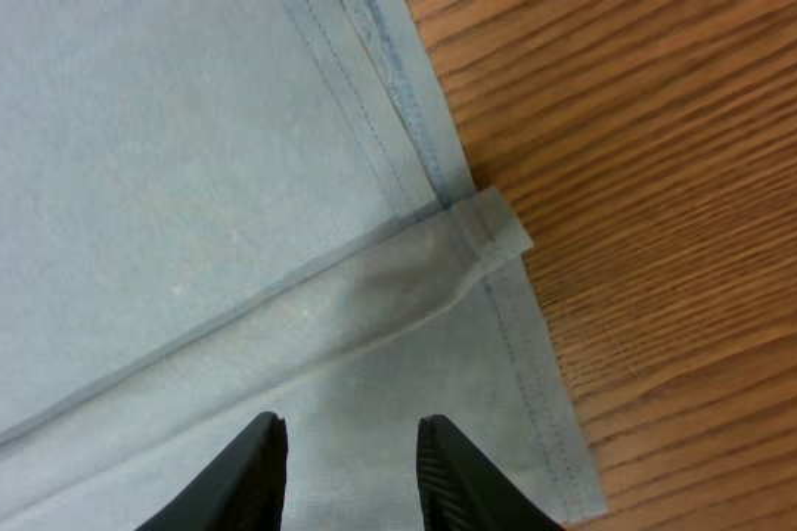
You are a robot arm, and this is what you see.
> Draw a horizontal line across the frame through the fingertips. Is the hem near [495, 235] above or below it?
Above
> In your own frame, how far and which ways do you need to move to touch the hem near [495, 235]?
Right: 1.9 inches, up: 0.5 inches and forward: 3.1 inches
